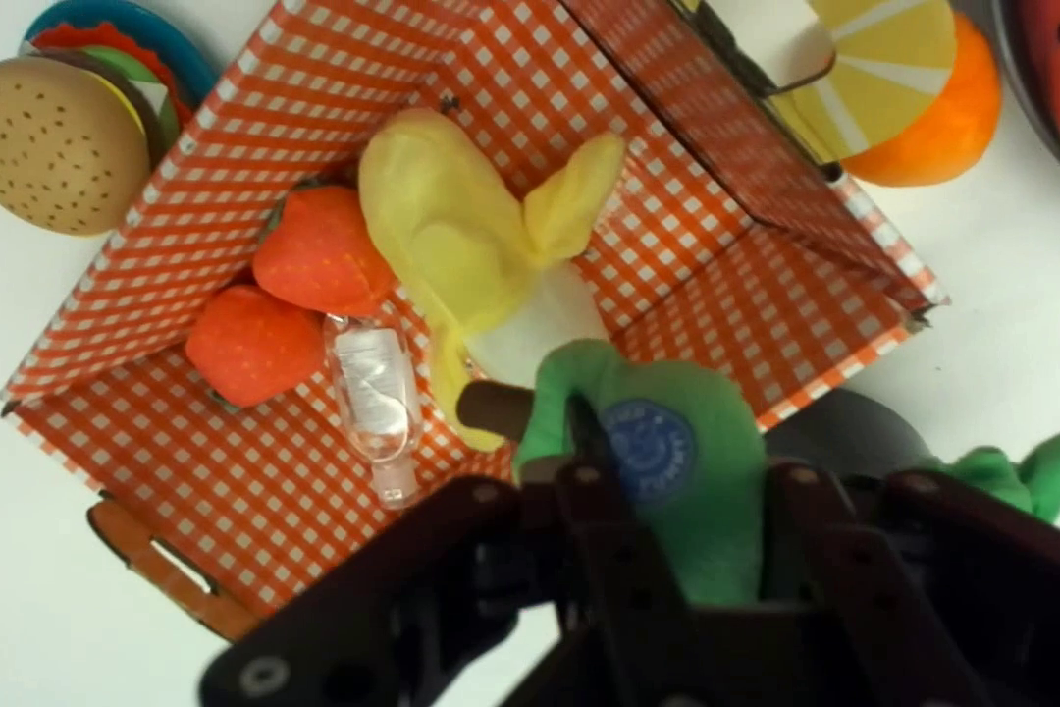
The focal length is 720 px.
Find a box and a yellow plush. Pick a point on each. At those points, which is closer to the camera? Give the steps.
Box: at (701, 304), depth ≈ 27.4 cm
Yellow plush: at (446, 226), depth ≈ 23.1 cm
Depths: 23.1 < 27.4
Closer: yellow plush
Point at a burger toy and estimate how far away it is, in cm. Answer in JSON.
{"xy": [58, 143], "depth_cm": 25.1}
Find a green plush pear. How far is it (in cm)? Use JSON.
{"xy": [720, 442], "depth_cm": 14.2}
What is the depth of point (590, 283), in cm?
30.2
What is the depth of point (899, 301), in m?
0.201
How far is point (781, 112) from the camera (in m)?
0.177
